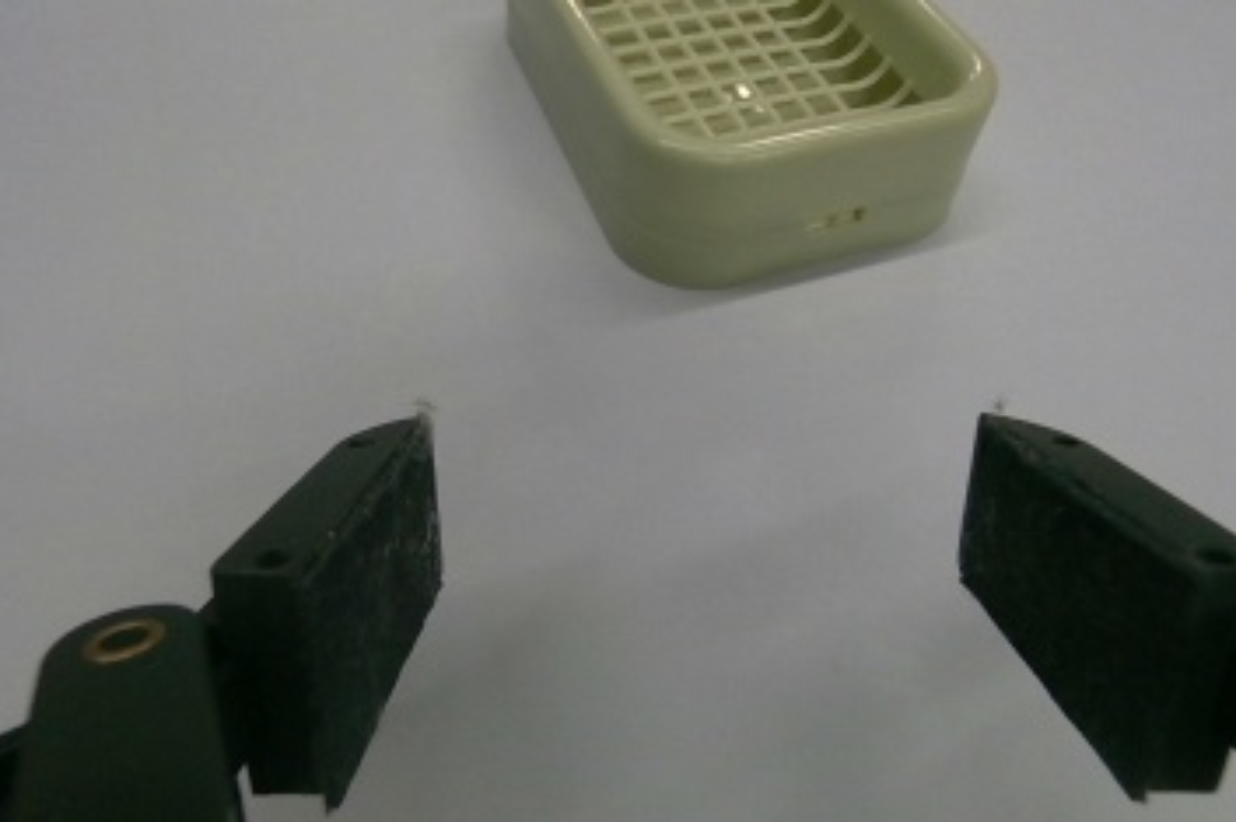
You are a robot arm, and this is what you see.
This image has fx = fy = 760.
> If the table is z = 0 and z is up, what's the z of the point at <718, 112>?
Its height is 1.7 cm.
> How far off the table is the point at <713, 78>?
Its height is 1.7 cm.
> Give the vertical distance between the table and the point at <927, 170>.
Its height is 2.1 cm.
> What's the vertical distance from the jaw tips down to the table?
The drop is 2.4 cm.
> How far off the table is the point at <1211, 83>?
Its height is 0.0 cm.
